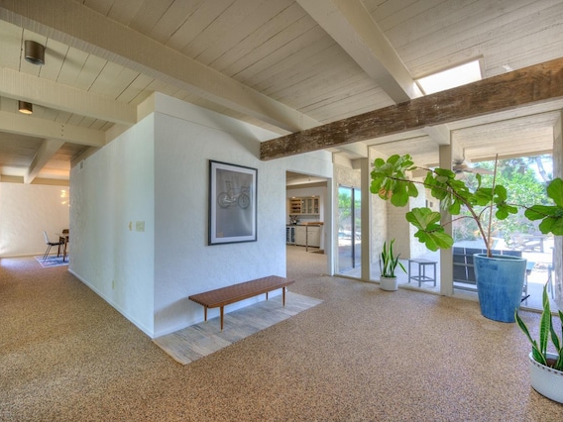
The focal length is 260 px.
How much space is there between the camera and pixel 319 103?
120 inches

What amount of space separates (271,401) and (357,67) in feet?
8.83

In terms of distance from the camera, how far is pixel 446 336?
270 cm

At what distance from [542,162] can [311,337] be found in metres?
5.75

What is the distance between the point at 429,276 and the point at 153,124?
550 cm

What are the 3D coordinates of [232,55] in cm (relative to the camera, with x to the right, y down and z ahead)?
(-39, -124, 213)

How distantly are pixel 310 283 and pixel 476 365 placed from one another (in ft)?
9.43

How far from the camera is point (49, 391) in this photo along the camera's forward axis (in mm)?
1955

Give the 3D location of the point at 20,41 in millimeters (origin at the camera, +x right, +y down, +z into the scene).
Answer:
(-1852, -1207, 1930)

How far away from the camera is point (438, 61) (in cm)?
219

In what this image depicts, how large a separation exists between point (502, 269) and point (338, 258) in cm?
297

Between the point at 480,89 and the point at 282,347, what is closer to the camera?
the point at 480,89

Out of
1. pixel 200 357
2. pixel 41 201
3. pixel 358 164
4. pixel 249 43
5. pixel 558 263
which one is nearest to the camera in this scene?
pixel 249 43

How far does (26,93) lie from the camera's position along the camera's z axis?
2.39 meters

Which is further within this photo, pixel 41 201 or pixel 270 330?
pixel 41 201

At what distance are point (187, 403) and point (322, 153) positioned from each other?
4473mm

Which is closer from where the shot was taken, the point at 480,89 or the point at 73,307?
the point at 480,89

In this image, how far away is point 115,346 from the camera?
8.58 feet

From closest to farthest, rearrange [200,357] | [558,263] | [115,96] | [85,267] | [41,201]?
[200,357]
[115,96]
[558,263]
[85,267]
[41,201]

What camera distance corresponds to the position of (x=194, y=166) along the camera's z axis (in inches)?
122

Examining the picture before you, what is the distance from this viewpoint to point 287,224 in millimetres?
10536

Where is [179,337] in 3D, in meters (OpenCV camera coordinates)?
(-1.05, 1.32, 2.78)

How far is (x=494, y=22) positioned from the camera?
1.74 metres
